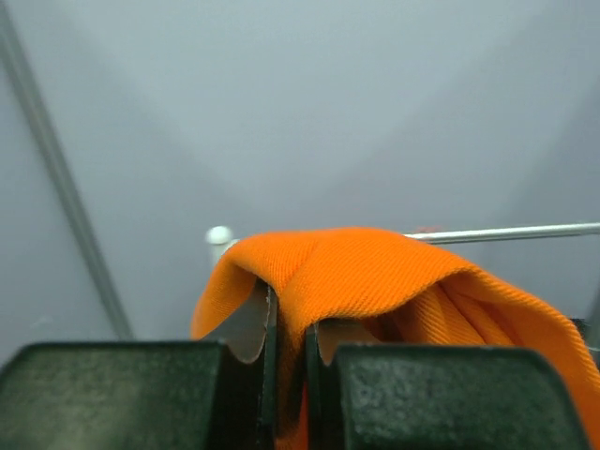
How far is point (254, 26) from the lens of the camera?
1.997ft

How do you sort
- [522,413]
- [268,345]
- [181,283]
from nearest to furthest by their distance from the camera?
[522,413] < [268,345] < [181,283]

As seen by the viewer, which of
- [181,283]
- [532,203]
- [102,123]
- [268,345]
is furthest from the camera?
[181,283]

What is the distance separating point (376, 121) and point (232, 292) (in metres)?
0.615

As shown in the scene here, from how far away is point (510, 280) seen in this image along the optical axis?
0.887 metres

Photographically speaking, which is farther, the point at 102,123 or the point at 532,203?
the point at 532,203

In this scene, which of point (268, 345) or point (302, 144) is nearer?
point (268, 345)

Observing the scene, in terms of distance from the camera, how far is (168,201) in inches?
30.14

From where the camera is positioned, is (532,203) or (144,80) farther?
(532,203)

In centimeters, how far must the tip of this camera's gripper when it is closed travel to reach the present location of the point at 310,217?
64.6

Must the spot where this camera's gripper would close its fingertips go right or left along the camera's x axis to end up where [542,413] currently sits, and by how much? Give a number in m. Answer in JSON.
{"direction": "right", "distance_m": 0.022}

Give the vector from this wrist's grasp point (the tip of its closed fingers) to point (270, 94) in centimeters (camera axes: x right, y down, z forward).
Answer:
(-5.4, -26.4, 51.5)

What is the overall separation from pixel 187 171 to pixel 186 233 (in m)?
0.148

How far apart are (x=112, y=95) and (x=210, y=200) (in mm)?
261

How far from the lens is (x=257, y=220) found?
793mm

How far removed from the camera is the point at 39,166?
2.220 feet

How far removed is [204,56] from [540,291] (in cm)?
93.2

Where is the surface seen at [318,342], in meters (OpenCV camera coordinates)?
(0.004, 0.024, 0.077)

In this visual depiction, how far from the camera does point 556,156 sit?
72.9 cm

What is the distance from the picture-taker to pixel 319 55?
0.633 metres

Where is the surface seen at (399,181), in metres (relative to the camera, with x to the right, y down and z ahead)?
(0.203, -0.097, 0.754)

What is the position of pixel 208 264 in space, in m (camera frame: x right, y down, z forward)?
(-0.215, 0.084, 0.849)

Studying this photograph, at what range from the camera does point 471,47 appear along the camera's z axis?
0.629 metres

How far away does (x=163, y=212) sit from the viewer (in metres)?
0.779

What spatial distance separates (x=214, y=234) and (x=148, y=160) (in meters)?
0.367

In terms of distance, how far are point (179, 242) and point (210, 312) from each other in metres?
0.706

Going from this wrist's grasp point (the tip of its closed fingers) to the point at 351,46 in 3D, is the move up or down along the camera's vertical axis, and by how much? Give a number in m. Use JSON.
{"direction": "up", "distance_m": 0.333}
